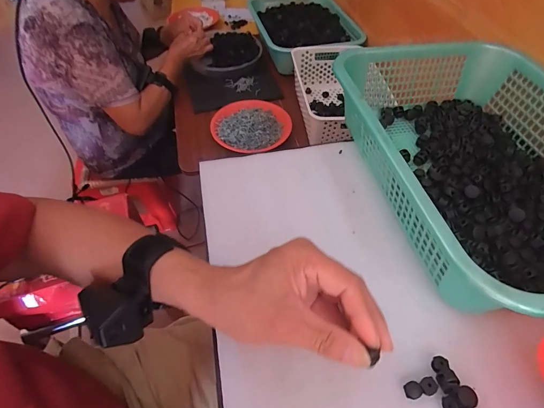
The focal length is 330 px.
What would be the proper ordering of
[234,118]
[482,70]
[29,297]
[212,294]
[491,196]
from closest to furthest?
[212,294] → [491,196] → [482,70] → [29,297] → [234,118]

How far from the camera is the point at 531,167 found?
0.410 meters

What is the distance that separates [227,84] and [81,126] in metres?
0.410

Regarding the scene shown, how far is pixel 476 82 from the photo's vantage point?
0.504 m

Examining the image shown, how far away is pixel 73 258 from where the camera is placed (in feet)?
0.991

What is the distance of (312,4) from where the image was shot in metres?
1.156

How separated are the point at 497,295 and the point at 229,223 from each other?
33.1 centimetres

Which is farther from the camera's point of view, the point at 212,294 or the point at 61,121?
the point at 61,121

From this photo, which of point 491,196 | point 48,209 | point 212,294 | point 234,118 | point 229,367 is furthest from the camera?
point 234,118

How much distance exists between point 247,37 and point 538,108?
2.777ft

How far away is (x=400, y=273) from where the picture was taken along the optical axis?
35.5cm

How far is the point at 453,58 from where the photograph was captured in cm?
48.8

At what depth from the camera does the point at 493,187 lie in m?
0.395

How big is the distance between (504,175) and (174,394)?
1.608ft

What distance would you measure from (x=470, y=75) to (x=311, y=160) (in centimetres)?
30.0

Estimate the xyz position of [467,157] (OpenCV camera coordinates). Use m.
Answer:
(0.269, -0.065, 0.435)

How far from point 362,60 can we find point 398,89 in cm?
8.9

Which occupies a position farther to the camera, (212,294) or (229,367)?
(229,367)

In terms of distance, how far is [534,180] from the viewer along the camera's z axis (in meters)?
0.412

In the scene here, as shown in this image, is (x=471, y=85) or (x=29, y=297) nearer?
(x=471, y=85)

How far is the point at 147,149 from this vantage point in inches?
39.44

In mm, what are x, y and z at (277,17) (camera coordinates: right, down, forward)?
(20, -618, 1050)

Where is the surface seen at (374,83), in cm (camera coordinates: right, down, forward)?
(15.8, -18.5, 48.5)
